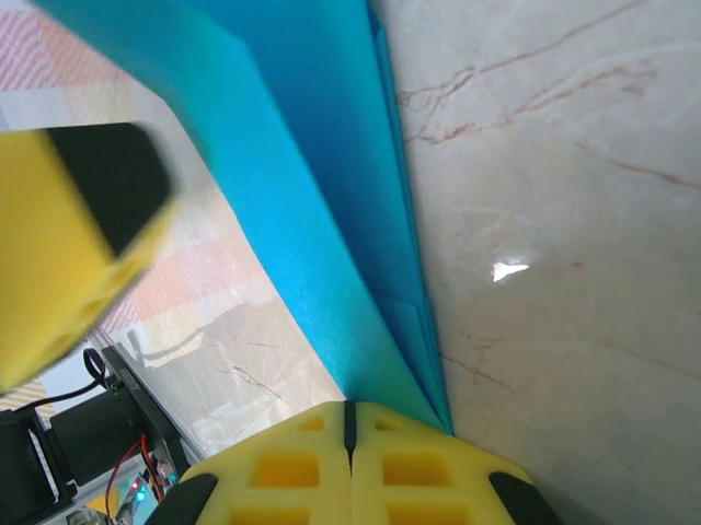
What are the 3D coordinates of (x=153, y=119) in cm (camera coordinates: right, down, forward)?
(-5.9, -4.5, 13.2)

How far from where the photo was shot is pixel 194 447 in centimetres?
27.4

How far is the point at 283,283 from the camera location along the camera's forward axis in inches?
3.83

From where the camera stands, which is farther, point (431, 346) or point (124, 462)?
point (124, 462)

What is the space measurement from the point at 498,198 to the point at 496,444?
0.130 ft

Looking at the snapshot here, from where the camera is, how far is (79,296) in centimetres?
8.6

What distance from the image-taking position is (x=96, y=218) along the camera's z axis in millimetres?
83

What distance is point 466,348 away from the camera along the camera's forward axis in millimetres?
65

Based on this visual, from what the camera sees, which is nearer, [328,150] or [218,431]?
[328,150]

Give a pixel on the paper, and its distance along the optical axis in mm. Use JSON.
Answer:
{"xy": [318, 197], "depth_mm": 74}

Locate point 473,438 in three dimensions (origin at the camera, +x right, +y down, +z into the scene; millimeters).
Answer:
(21, 29, 71)

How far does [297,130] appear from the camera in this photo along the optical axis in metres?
0.07

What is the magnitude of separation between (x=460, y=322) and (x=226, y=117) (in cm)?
6.0

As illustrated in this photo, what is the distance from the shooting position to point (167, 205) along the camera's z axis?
0.283 ft

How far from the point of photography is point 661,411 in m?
0.05

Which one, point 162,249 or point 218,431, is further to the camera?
point 218,431

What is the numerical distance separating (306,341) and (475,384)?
48mm

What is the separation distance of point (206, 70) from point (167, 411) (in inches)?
11.43
